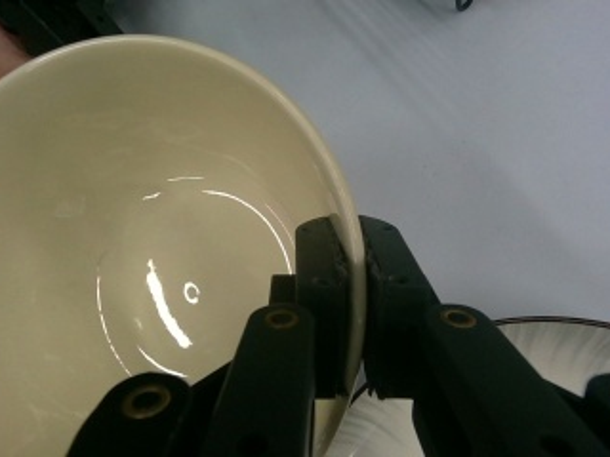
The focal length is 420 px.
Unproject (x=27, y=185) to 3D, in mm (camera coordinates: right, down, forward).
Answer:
(-80, -12, 119)

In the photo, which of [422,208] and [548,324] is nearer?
[548,324]

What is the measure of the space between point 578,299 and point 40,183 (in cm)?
20.5

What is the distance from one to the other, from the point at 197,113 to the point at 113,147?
0.034 metres

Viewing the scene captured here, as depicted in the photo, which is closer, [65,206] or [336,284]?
[336,284]

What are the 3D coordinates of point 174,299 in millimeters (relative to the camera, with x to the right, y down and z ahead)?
(-51, 28, 161)

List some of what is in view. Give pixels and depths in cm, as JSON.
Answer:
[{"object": "cream bowl", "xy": [111, 248], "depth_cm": 15.3}]

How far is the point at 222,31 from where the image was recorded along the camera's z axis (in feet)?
0.816

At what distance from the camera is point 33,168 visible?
116 mm

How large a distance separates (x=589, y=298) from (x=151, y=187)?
183mm

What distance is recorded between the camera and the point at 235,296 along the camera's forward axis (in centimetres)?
15.7

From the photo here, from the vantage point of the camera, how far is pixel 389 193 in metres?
0.203

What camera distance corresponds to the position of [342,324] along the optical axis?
77mm

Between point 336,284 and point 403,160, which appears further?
point 403,160

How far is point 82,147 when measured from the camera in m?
0.122

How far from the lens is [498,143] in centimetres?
19.6

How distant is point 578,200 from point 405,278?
0.492 ft

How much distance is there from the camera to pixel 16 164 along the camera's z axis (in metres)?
0.111
